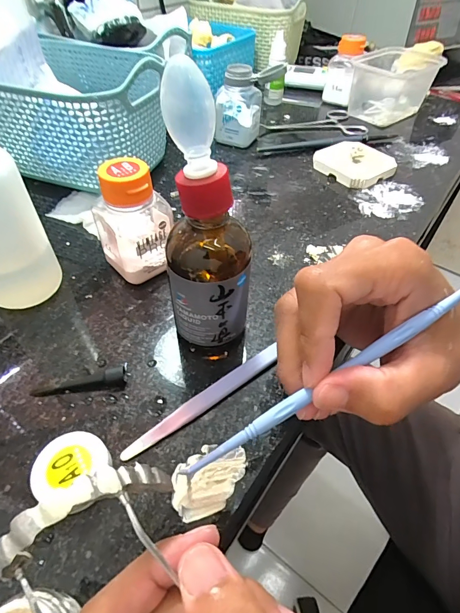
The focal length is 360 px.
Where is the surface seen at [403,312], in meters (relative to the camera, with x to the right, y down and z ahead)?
(0.075, 0.003, 0.154)

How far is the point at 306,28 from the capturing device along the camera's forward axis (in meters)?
0.698

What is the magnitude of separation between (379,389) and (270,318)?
0.097 meters

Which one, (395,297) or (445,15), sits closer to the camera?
(395,297)

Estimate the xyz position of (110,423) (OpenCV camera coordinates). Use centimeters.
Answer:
(-6.0, 5.9, 17.9)

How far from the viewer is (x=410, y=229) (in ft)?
0.956

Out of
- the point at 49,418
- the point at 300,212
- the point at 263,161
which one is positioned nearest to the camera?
the point at 49,418

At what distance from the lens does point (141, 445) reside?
0.559 feet

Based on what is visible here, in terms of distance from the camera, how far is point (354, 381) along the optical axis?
14.1 centimetres

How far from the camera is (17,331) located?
215 millimetres

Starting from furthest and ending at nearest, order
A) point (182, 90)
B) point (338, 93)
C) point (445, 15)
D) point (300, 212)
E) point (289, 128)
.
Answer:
point (445, 15) → point (338, 93) → point (289, 128) → point (300, 212) → point (182, 90)

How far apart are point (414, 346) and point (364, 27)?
928mm

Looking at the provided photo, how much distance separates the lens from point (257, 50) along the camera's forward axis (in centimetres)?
50.2

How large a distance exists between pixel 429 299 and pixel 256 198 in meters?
0.196

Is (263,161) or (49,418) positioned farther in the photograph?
(263,161)

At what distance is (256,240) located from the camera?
10.97 inches

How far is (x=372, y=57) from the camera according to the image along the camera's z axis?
0.434 m

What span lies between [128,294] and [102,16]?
300 millimetres

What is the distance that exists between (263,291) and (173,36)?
29.2 centimetres

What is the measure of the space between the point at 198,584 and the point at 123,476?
3.8 centimetres

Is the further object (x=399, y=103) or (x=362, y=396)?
(x=399, y=103)

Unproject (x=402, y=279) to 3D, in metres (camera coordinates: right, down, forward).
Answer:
(0.071, -0.011, 0.146)

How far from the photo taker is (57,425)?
6.99 inches
